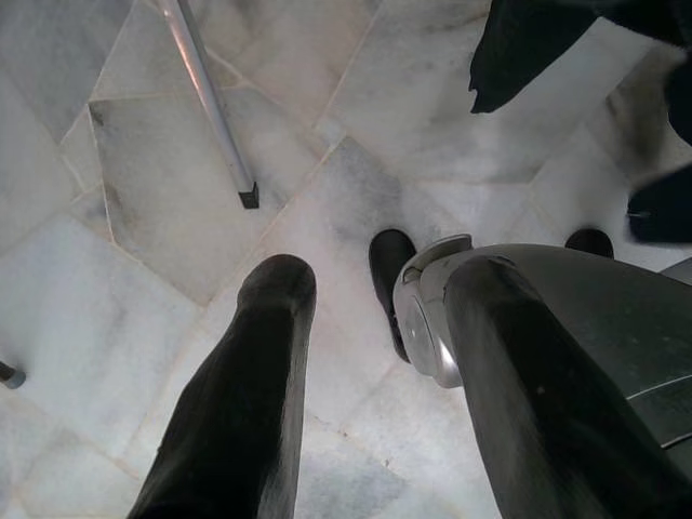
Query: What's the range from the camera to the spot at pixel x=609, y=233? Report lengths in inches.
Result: 23.5in.
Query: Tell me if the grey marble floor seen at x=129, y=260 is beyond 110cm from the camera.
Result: Nope.
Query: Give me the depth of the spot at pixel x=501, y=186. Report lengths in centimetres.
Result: 59.6cm.
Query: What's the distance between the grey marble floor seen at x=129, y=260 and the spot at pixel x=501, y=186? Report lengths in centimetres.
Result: 53.4cm.
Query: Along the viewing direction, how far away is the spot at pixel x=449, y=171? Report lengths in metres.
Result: 0.597m.
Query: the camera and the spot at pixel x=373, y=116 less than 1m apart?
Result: Yep.
